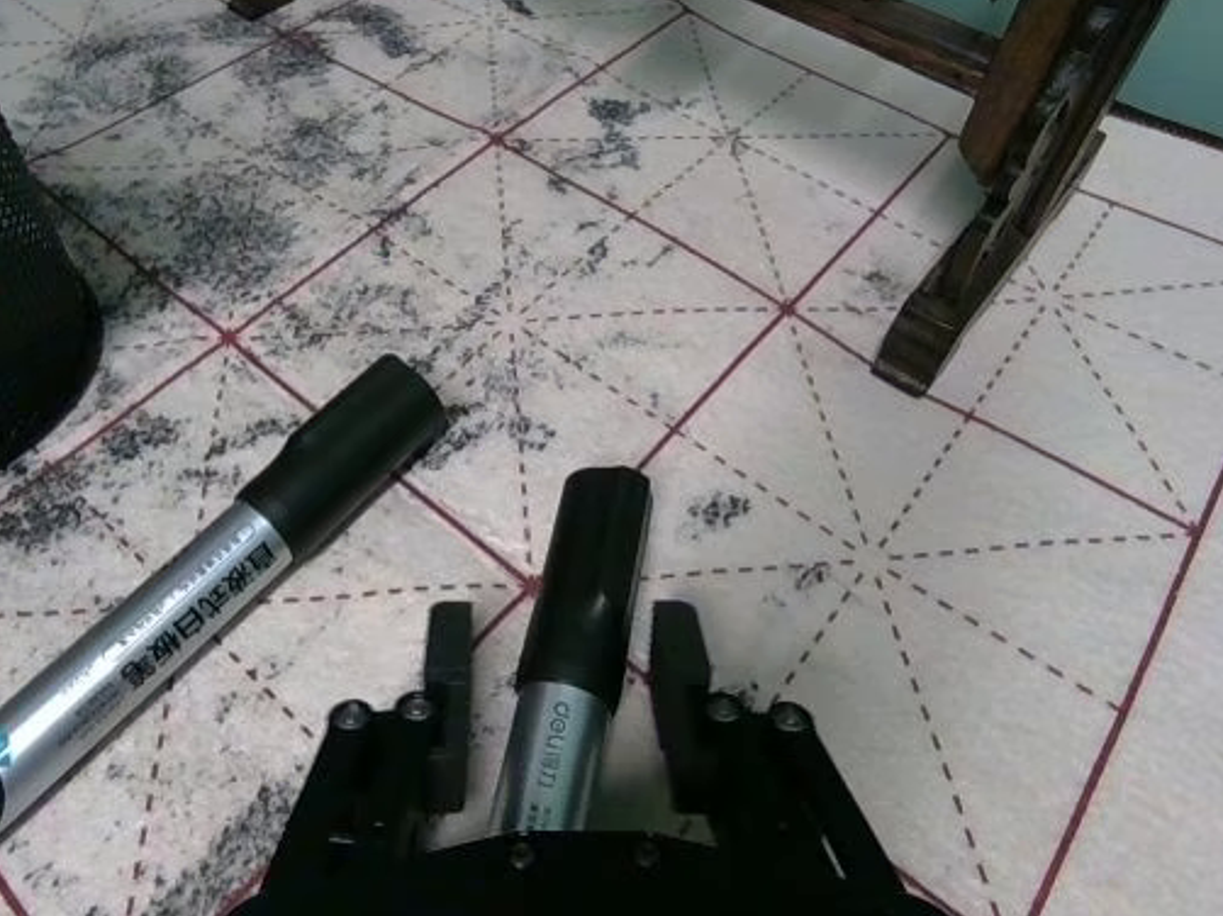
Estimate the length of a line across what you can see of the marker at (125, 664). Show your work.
Actual size ≈ 1.6 cm
Endpoints: (93, 628), (152, 693)
Apparent size = √((152 - 93)² + (693 - 628)²) = 88 px
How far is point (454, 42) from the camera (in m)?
0.326
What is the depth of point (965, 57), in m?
0.222
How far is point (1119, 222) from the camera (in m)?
0.266
